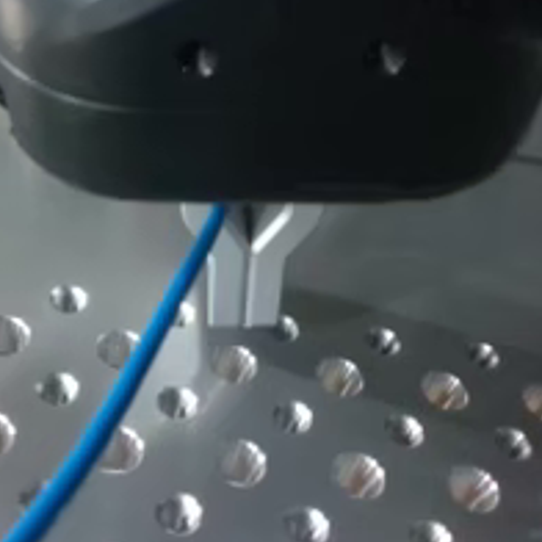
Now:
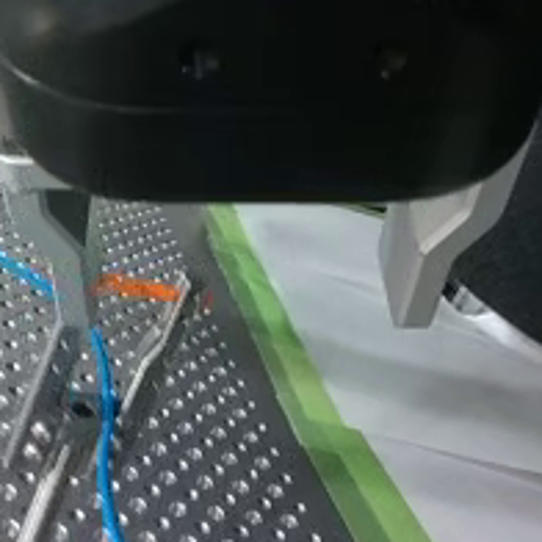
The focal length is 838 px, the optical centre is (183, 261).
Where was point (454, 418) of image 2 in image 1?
out of view
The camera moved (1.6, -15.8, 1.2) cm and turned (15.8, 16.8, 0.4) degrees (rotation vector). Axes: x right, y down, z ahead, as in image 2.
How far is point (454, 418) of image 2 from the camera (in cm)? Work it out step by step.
Match in image 1: out of view, so can't triangulate
Estimated depth ≈ 58.2 cm
